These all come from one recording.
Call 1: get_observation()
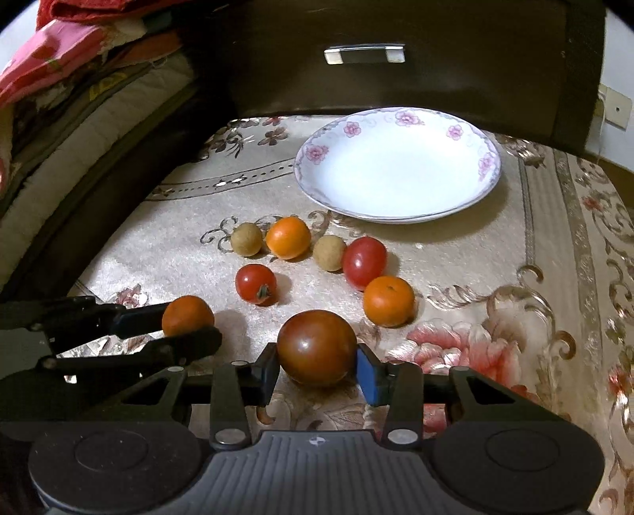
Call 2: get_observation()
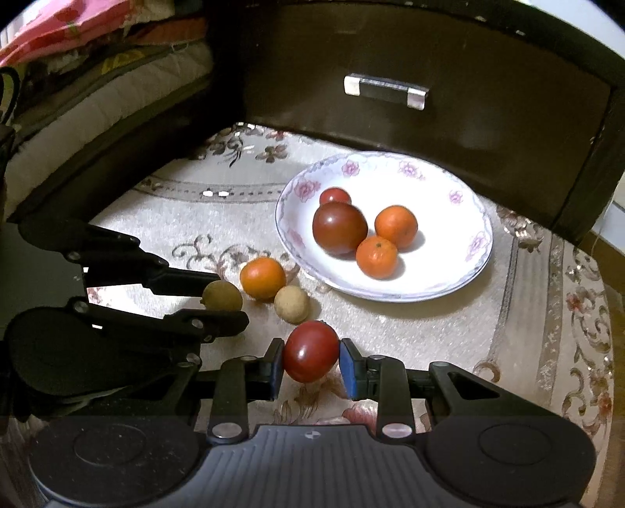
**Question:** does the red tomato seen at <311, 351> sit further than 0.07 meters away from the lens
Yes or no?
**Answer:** yes

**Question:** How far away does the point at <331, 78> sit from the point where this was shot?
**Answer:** Somewhere near 0.28 meters.

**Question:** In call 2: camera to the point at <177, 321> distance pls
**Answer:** Maybe 0.13 meters.

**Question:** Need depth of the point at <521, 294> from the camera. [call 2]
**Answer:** Around 0.20 meters.

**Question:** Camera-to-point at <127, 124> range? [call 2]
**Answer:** Depth: 0.29 meters.

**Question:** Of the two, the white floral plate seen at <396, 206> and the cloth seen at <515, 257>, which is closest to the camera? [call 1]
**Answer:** Should be the cloth.

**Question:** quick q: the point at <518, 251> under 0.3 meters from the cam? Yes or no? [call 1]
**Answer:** yes

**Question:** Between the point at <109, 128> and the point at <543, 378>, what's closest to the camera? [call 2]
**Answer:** The point at <543, 378>, I think.

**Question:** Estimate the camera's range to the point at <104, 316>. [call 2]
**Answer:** The depth is 0.10 meters.

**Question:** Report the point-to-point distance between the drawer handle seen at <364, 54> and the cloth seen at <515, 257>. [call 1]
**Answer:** Estimated: 0.26 meters.

